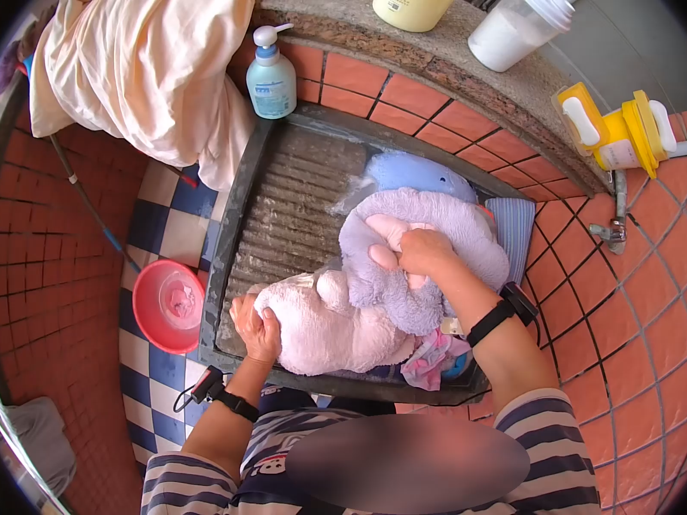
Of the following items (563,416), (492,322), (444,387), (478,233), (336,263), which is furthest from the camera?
(444,387)

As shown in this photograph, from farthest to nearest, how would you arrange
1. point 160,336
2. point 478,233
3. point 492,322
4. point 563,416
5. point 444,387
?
point 160,336
point 444,387
point 478,233
point 492,322
point 563,416

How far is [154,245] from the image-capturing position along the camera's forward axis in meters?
1.040

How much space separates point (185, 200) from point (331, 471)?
1.280m

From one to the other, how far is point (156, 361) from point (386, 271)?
1.380 metres

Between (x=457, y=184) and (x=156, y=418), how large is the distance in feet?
6.076

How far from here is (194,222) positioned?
116.5 cm

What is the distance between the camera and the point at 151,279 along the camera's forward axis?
0.945m

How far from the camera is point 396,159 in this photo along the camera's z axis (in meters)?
0.492

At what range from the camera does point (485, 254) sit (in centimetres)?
40.6

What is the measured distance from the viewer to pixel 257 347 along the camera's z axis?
0.396 metres

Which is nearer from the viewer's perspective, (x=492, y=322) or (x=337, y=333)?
(x=492, y=322)

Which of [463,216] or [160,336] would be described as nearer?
[463,216]

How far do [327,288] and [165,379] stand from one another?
1350 mm

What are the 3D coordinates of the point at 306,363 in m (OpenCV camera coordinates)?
(-0.060, 0.172, 0.400)

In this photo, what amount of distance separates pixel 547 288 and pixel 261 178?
675 millimetres

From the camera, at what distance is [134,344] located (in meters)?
1.030

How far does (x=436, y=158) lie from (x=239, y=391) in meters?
0.578

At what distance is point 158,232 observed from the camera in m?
1.058

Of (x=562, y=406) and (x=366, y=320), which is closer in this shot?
(x=562, y=406)

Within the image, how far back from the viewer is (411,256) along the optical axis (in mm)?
417

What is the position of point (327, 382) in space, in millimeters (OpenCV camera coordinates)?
(-34, 254, 492)

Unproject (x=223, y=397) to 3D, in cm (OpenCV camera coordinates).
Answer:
(-18.7, 21.7, 33.7)
